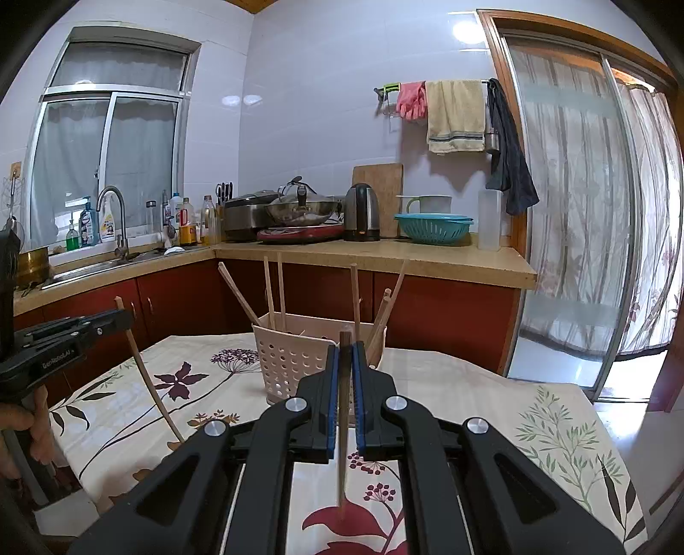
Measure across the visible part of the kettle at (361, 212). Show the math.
Actual span ≈ 13.2 cm
Edges: (344, 212), (378, 212)
Apparent span = 378 - 344 = 34 px
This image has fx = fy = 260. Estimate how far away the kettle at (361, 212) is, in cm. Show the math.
Distance = focal length * actual span / apparent span = 260 * 13.2 / 34 = 100.9 cm
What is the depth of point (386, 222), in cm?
112.7
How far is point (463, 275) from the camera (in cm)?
55.1
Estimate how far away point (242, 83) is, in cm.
145.6
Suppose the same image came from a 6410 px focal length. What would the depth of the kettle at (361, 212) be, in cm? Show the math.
Distance = focal length * actual span / apparent span = 6410 * 13.2 / 34 = 2488.6 cm
